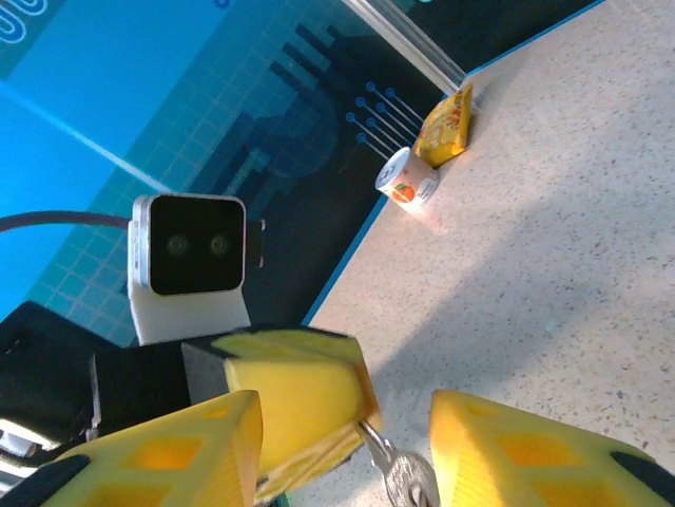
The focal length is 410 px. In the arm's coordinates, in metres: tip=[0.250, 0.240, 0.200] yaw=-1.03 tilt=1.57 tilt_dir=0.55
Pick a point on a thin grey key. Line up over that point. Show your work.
Thin grey key: at (405, 476)
Where the gripper would land: (414, 452)
Error right in the image ~ -0.006 m
Error up in the image ~ -0.001 m
Image right, in the arm's axes = (cos(yaw), sin(yaw)) = (cos(-1.03), sin(-1.03)) = (0.515, -0.857)
Image up, in the arm's axes = (-sin(yaw), cos(yaw)) = (0.857, 0.515)
Move = error right * image right + error up * image up = -0.006 * (0.515, -0.857) + (-0.001) * (0.857, 0.515) = (-0.004, 0.005) m
Target = tip + move = (0.250, 0.240) + (-0.004, 0.005) = (0.246, 0.245) m
Length of the move = sqrt((-0.004)**2 + 0.005**2) = 0.006 m
Already lined up (within 0.02 m)? 0.006 < 0.02, so yes
